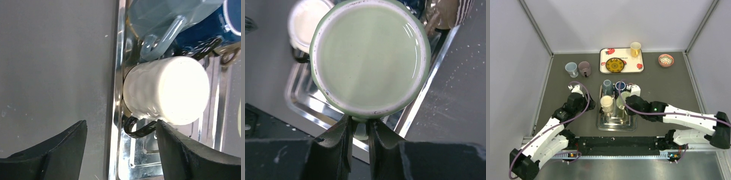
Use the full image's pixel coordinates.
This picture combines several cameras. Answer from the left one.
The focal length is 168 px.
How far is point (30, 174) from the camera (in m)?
0.061
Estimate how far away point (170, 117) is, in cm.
18.9
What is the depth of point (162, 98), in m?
0.183
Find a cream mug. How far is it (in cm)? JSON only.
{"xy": [169, 94], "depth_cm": 18.5}
